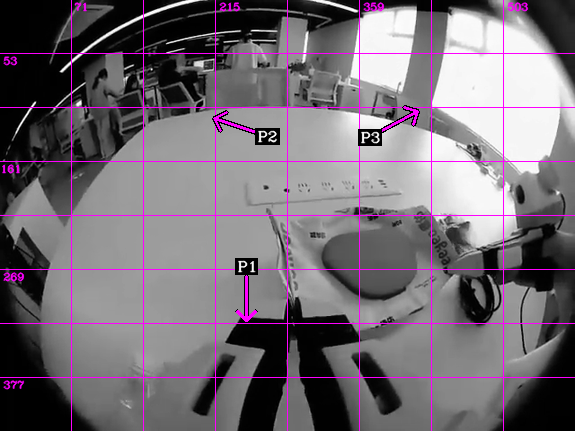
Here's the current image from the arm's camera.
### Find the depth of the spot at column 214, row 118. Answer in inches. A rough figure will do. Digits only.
23

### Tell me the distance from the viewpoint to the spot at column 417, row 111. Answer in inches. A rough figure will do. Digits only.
41

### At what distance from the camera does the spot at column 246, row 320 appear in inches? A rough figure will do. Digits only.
3

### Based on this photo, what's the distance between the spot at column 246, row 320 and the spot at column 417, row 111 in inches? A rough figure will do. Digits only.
62

